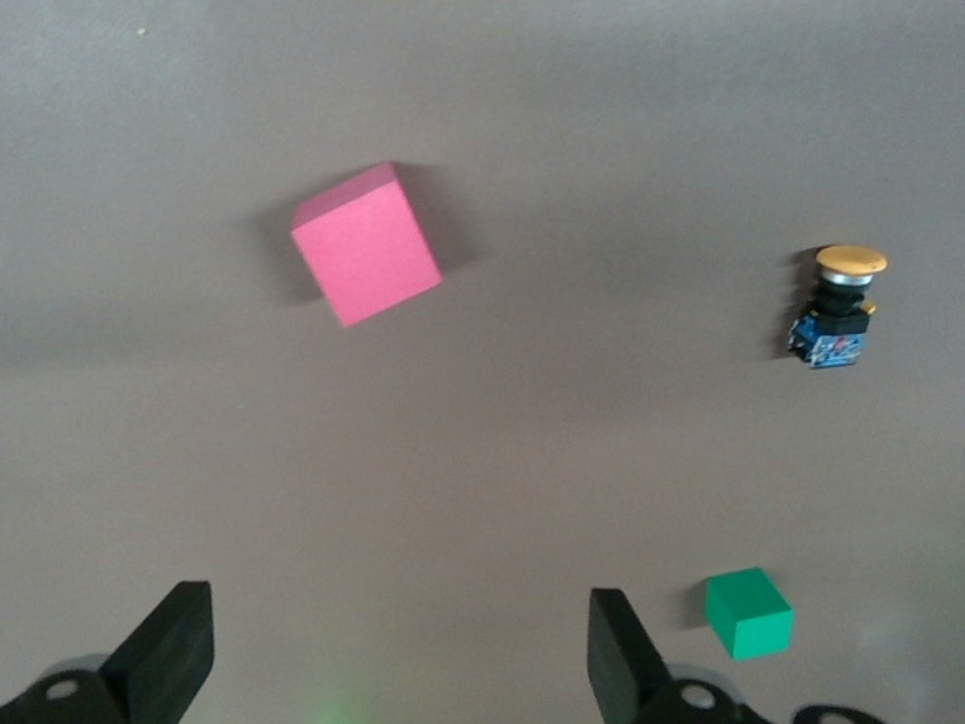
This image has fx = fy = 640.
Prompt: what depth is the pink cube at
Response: Looks like 12.8 inches.

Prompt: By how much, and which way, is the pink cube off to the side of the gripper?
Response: 1.3 inches left, more or less.

